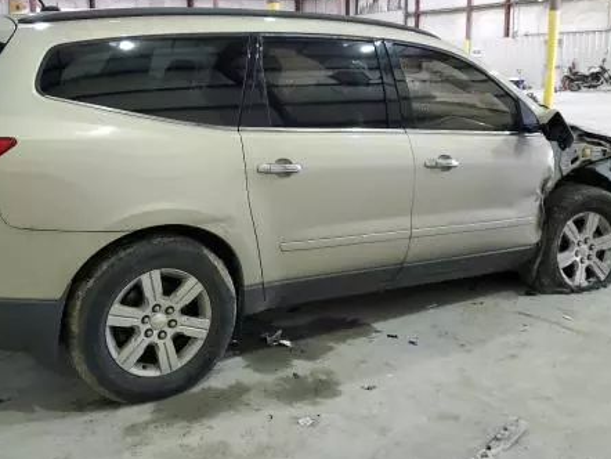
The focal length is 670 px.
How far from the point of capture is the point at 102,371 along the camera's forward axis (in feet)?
8.59

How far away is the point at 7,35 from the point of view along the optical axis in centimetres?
244

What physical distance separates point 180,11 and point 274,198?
2.92ft

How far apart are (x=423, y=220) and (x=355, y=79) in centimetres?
76

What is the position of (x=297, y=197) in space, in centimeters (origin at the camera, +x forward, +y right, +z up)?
(292, -3, 14)

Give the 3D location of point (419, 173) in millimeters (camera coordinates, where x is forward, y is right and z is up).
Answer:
(3269, 542, 269)

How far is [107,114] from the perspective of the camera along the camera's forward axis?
249cm

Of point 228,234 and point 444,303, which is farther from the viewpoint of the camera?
point 444,303

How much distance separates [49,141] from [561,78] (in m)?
25.7

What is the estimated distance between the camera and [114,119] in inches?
98.4

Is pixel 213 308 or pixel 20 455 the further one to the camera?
pixel 213 308

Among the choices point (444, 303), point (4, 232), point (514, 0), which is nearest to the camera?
point (4, 232)

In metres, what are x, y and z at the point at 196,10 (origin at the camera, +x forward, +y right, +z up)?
(2.89, -0.47, 0.96)

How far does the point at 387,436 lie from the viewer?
2.57 meters

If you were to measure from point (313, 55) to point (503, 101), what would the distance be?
1.19 meters

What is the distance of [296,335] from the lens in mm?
3507

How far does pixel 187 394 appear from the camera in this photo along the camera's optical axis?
284 centimetres

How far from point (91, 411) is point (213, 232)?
34.2 inches

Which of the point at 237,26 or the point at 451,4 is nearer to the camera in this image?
the point at 237,26

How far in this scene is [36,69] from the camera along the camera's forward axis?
241cm

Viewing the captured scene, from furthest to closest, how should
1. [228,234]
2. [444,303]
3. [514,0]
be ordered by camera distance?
[514,0]
[444,303]
[228,234]

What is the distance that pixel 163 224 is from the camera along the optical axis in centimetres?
263

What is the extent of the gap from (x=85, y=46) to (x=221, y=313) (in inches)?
47.8
